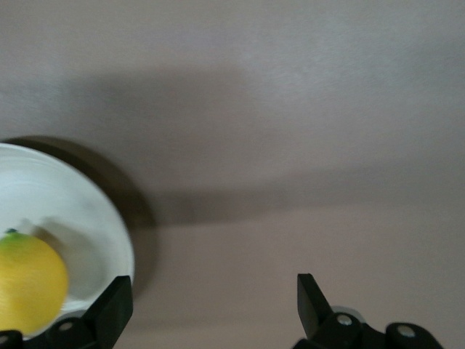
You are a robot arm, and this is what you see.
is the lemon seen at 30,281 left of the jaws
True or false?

True

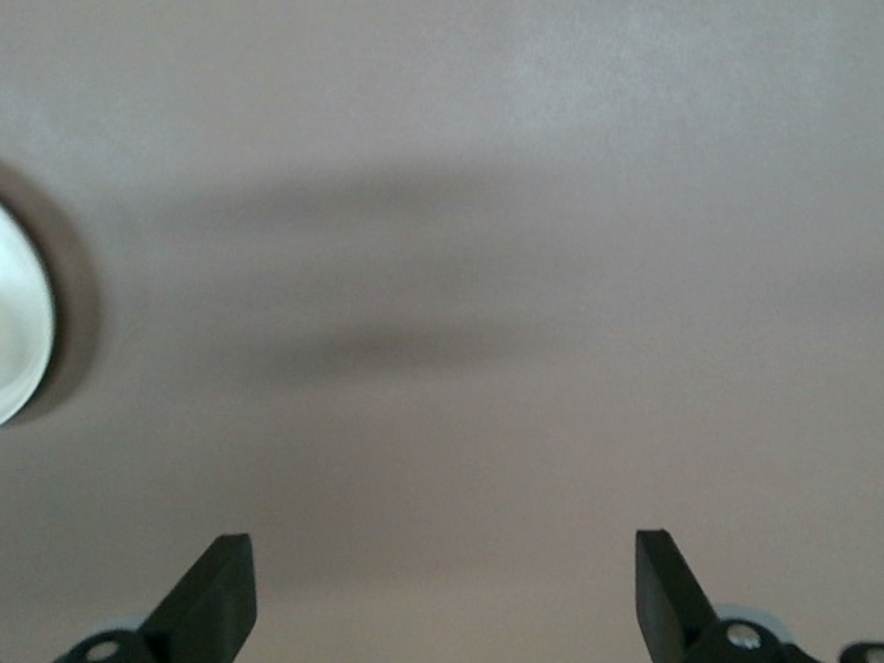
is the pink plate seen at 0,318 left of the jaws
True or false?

True

